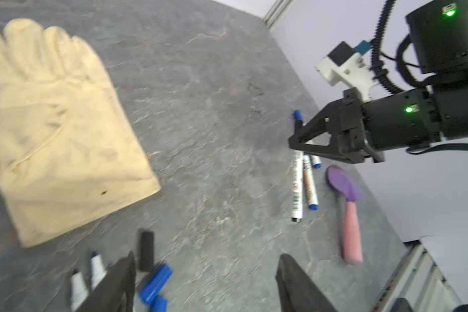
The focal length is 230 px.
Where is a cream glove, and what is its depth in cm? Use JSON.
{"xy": [69, 161], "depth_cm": 23.1}
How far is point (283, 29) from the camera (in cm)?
75.3
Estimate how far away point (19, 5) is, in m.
0.297
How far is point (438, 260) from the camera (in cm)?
51.8
